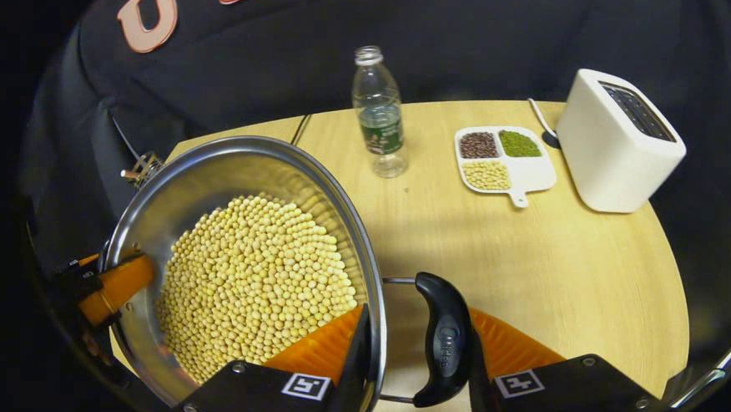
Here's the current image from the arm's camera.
Q: I want to know how far the point at (264, 66) is from the camera. A rough figure will do.
A: approx. 22 inches
Q: Is the point at (410, 291) further away from the camera than the point at (416, 214)? Write 1 for yes and 0 for no.
A: 0
Q: Work out which of the point at (630, 216) and the point at (325, 297) is closer to the camera.
A: the point at (325, 297)
Q: Between the point at (408, 74) and the point at (364, 175), which is nearer the lens?
A: the point at (364, 175)
Q: I'm wondering how far the point at (264, 66) is from the point at (325, 297). A rough figure will do.
A: approx. 25 inches
Q: I'd like to know the distance between the point at (408, 74) and the point at (416, 214). A rough figure will do.
A: approx. 15 inches
